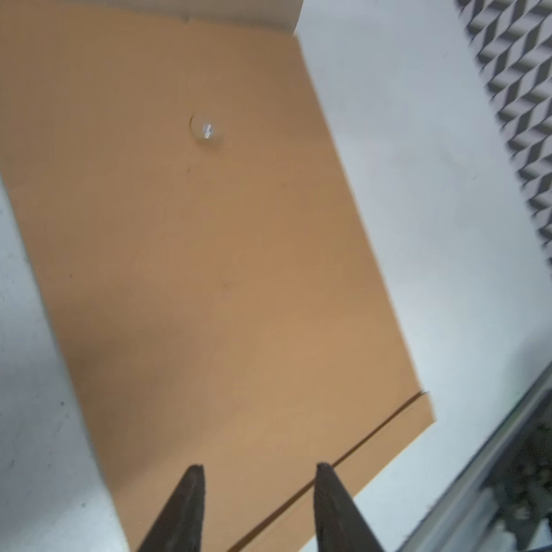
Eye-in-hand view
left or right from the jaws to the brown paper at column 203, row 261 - Left.
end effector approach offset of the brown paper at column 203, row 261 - 0.123 m.
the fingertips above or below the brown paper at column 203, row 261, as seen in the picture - Below.
